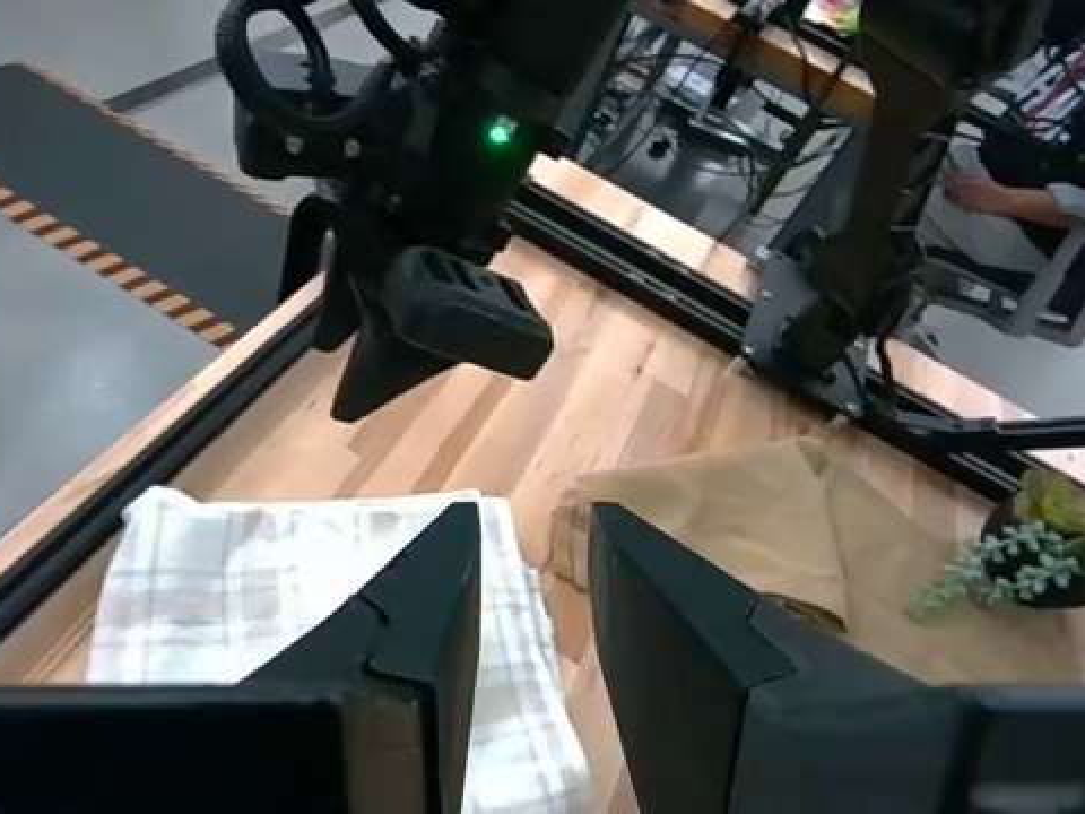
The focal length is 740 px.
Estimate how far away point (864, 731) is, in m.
0.046
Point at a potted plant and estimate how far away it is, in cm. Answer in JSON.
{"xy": [1049, 557], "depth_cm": 55.8}
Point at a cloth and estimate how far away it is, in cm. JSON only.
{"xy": [231, 573], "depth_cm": 40.6}
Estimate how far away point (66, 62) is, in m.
2.166
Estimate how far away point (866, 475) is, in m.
0.657
